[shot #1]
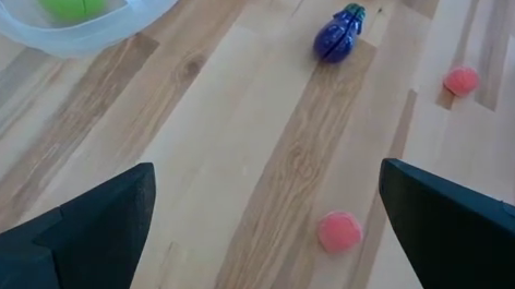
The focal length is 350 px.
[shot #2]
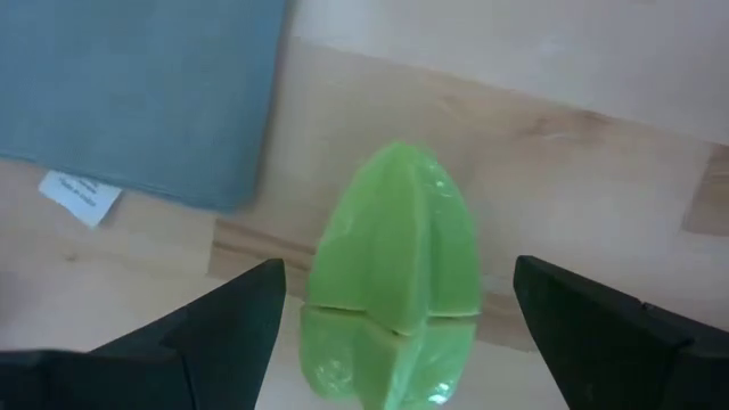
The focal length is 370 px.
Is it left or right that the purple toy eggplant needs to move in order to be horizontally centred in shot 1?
left

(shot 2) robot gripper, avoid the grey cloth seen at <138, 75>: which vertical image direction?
down

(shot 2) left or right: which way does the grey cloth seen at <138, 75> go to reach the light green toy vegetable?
right

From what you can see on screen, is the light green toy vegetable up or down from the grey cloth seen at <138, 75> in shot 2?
down

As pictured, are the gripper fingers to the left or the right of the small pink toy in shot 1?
left

